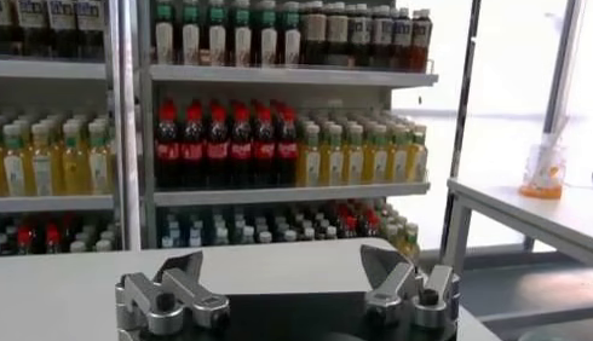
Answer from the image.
depth from camera for the spot at column 139, row 177
a) 642 millimeters b) 1046 millimeters
b) 1046 millimeters
depth from camera for the spot at column 52, row 145
a) 1064 millimeters b) 706 millimeters c) 1604 millimeters
a) 1064 millimeters
depth from camera for the spot at column 552, row 232
a) 1252 millimeters b) 869 millimeters c) 1804 millimeters
b) 869 millimeters
depth from camera for the spot at column 447, row 260
a) 2235 millimeters b) 1241 millimeters c) 7250 millimeters d) 4026 millimeters
b) 1241 millimeters
depth from camera for the spot at column 247, row 17
a) 565 millimeters b) 138 millimeters c) 279 millimeters d) 1141 millimeters
d) 1141 millimeters
depth from camera for the spot at column 149, row 171
a) 2307 millimeters b) 1092 millimeters c) 517 millimeters
b) 1092 millimeters
